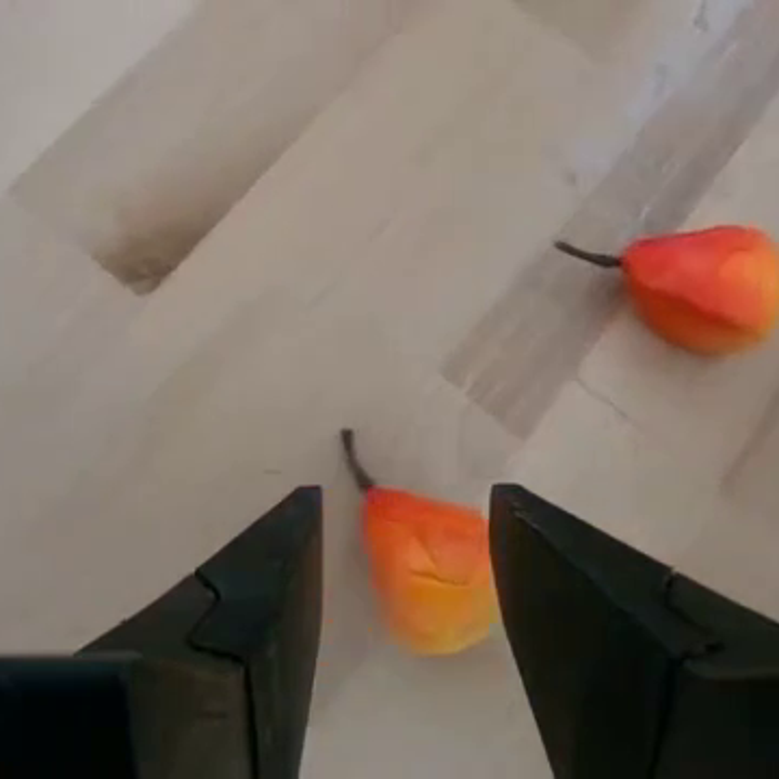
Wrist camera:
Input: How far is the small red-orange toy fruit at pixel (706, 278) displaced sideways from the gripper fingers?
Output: right 0.073 meters
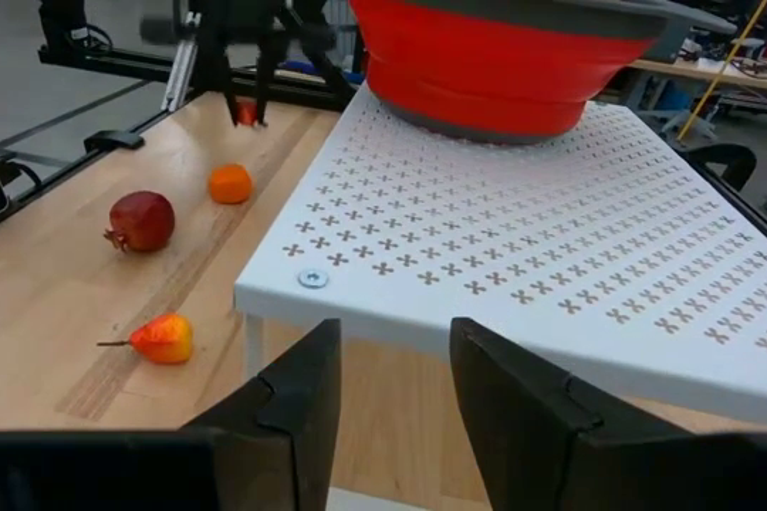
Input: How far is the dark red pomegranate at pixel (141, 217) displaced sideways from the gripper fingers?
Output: left 0.169 meters
